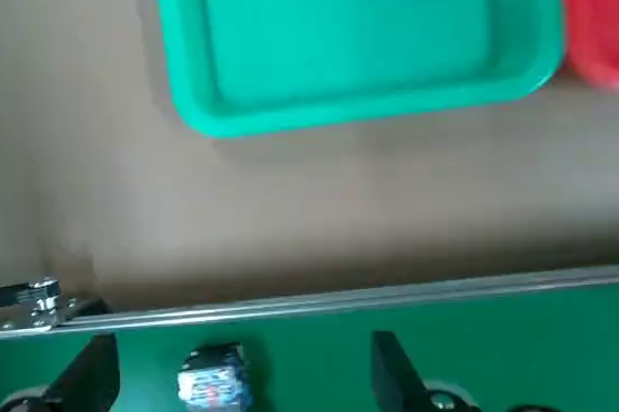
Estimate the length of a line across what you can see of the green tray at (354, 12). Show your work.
Actual size ≈ 27.1 cm
Opposite edges: (162, 27), (562, 27)
Apparent size = 562 - 162 = 400 px
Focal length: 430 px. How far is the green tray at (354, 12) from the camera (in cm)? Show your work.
Depth = focal length · actual size / apparent size = 430 · 27.1 / 400 = 29.1 cm
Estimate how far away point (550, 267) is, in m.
0.319
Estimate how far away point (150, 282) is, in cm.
35.7
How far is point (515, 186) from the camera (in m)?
0.317
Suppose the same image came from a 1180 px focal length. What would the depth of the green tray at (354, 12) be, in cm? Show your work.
Depth = focal length · actual size / apparent size = 1180 · 27.1 / 400 = 79.9 cm
